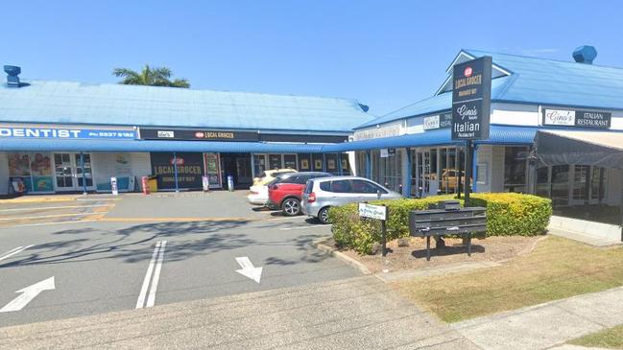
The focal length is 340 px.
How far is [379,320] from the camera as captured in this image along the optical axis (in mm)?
4211

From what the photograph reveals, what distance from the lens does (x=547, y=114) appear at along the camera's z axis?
43.4 ft

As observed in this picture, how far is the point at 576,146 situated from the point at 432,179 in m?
6.96

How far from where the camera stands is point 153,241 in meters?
9.23

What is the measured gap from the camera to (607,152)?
8742mm

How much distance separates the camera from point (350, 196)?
10.9 metres

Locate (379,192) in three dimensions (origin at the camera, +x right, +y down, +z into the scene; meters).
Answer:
(2.21, 0.56, 11.12)

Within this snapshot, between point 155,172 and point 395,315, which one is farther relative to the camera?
point 155,172

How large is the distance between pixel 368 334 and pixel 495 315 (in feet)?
5.34

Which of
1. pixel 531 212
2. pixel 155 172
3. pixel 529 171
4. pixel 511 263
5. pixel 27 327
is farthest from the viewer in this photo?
pixel 155 172

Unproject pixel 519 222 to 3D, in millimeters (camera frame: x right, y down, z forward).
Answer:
(4973, 1146, 8180)

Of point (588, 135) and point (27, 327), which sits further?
point (588, 135)

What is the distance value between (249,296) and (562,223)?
934 cm

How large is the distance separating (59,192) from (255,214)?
1560 centimetres

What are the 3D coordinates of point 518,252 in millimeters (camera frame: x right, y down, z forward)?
(4151, 1557, 6859)

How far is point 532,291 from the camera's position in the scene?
4.89 metres

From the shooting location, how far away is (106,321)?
4383 mm

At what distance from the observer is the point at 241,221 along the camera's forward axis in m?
12.0

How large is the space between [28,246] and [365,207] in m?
8.61

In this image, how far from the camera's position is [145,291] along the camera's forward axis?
17.9ft

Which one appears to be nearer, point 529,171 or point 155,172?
point 529,171

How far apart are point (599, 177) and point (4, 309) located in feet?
64.2

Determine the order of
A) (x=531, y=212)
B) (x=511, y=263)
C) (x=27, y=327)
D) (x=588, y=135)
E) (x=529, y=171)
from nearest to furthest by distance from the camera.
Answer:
(x=27, y=327) → (x=511, y=263) → (x=531, y=212) → (x=588, y=135) → (x=529, y=171)
